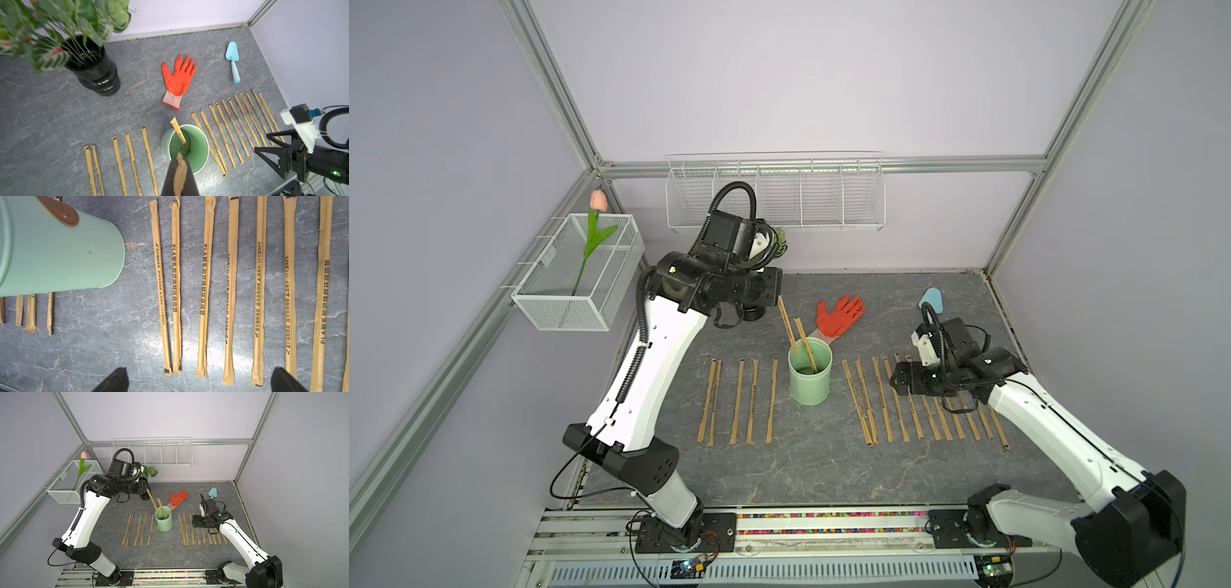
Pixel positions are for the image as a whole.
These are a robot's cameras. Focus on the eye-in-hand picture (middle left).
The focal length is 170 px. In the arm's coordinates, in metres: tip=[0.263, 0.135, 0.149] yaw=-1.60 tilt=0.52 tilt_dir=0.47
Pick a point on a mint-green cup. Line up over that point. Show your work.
Mint-green cup: at (42, 248)
Where the gripper would land: (224, 323)
Offset right in the picture ≈ -0.158 m
Offset up in the picture ≈ 0.078 m
Picture right, in the arm's axes = (cos(yaw), sin(yaw)) = (cos(-1.60), sin(-1.60)) = (-0.029, -1.000)
Picture up, in the arm's axes = (-sin(yaw), cos(yaw)) = (1.000, -0.029)
Move = offset right × picture right + offset up × picture up = -0.158 × (-0.029, -1.000) + 0.078 × (1.000, -0.029) = (0.083, 0.156) m
Target = tip + move = (0.263, 0.135) + (0.083, 0.156) = (0.346, 0.291) m
Length of the move = √(0.083² + 0.156²) = 0.177 m
Lined up to begin with (within 0.02 m)? 0.177 ≥ 0.02, so no
